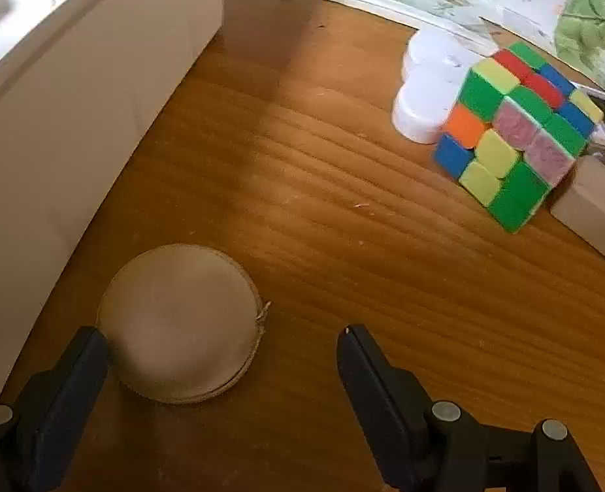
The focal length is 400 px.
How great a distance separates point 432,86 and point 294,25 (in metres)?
0.103

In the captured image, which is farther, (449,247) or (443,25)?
(443,25)

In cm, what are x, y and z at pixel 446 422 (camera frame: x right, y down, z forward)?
(3.2, 3.7, 7.7)

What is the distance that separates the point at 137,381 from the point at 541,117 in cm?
17.3

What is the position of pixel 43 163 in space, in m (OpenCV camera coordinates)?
(-0.078, -0.025, 0.103)

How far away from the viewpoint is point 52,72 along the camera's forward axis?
9.1 centimetres

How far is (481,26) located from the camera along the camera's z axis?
10.27 inches

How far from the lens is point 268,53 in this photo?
0.707ft

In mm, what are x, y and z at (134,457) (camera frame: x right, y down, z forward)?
(-53, 73, 114)

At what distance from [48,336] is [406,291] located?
0.139 m

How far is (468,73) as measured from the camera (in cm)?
14.3

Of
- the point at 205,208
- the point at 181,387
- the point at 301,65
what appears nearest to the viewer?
the point at 181,387

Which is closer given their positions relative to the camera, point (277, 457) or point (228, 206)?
point (277, 457)

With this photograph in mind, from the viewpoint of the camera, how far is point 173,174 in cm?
16.8

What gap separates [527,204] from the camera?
0.507 feet

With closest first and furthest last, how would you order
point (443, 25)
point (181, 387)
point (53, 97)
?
point (53, 97) < point (181, 387) < point (443, 25)

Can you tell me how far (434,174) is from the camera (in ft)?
0.600

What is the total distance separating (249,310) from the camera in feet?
0.424

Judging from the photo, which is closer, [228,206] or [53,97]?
[53,97]

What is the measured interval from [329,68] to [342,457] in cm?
19.2

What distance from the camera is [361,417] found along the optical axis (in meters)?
0.099

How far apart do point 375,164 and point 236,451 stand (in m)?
0.133

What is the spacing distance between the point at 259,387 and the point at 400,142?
0.130 metres
